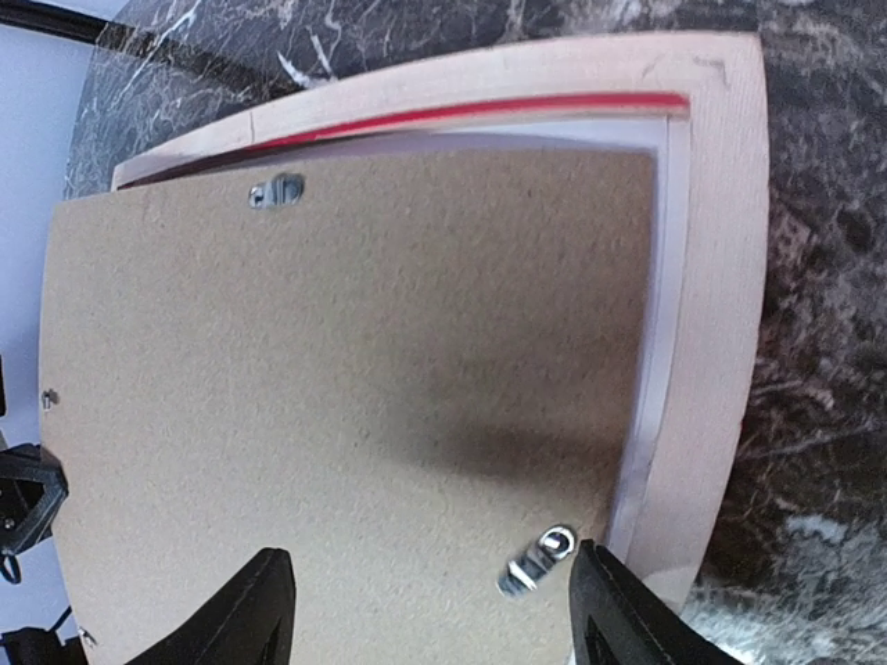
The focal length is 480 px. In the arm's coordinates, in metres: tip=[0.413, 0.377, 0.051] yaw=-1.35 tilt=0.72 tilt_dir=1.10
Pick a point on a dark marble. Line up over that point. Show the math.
Dark marble: at (790, 589)
Where the gripper would land: (476, 543)
Error right in the image ≈ 0.079 m
Error up in the image ≈ -0.009 m
Image right, in the arm's axes = (cos(yaw), sin(yaw)) = (cos(-1.35), sin(-1.35)) = (0.219, -0.976)
Image up, in the arm's axes = (-sin(yaw), cos(yaw)) = (0.976, 0.219)
Move = error right * image right + error up * image up = 0.079 * (0.219, -0.976) + (-0.009) * (0.976, 0.219) = (0.009, -0.079) m
Goal = tip + move = (0.413, 0.377) + (0.009, -0.079) = (0.422, 0.298) m
Distance to move = sqrt(0.009^2 + (-0.079)^2) = 0.080 m
Lined up to begin with (within 0.02 m)? 0.080 >= 0.02, so no
